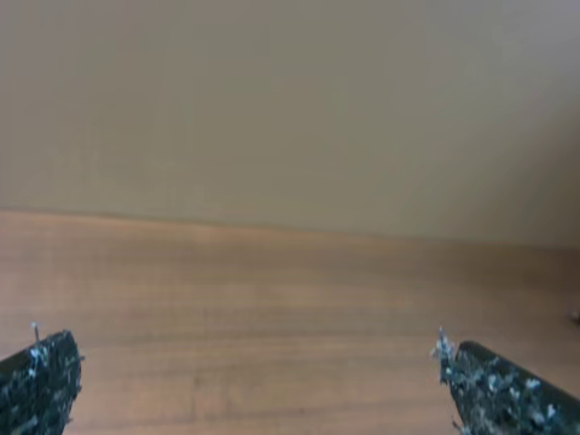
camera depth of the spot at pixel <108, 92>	19.6 inches
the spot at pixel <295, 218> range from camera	27.0 inches
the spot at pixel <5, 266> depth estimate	18.3 inches
